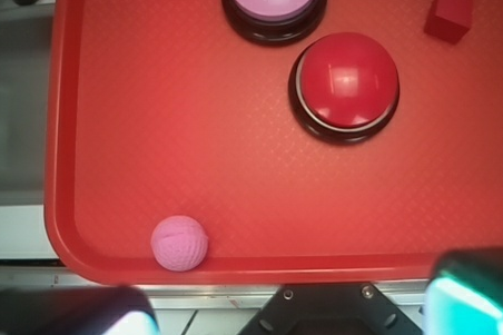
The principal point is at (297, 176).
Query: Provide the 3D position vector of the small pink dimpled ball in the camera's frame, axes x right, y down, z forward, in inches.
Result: (-3.3, 1.8, 10.3)
